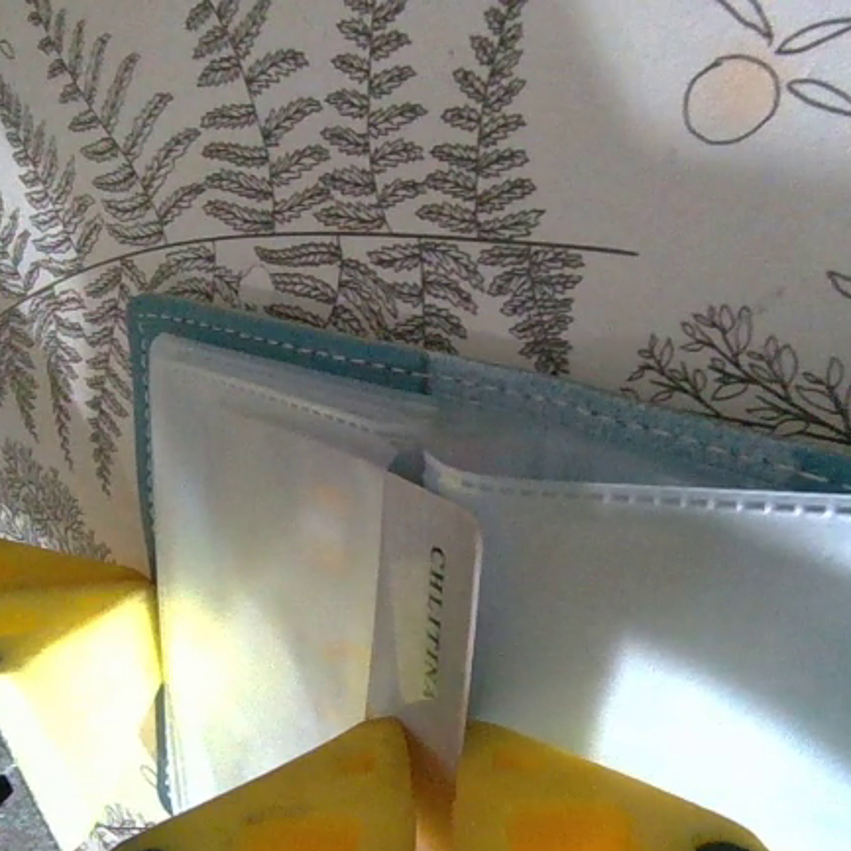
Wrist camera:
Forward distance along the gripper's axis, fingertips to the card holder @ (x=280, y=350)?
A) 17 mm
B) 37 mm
B
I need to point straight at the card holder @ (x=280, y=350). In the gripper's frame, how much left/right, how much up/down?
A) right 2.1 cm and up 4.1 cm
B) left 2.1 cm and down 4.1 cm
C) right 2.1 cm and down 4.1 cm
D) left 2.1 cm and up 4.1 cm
D
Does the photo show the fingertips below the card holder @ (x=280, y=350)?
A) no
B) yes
B
